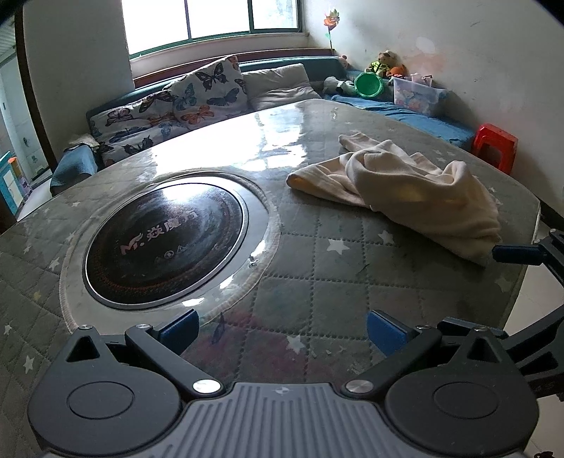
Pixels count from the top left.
range the crumpled cream garment at pixel 405,190 to the red stool at pixel 495,146 = 5.3 ft
depth at the plastic box at pixel 417,95 = 4.9 ft
camera range to the round quilted table at pixel 317,274 = 0.8 ft
the green basin at pixel 368,84 depth value = 5.9 ft
camera proximity the red stool at pixel 495,146 vs the crumpled cream garment at pixel 405,190 = The crumpled cream garment
camera-to-surface at 135,311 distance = 0.7 ft
the surface at 98,233 camera distance = 1.0 ft
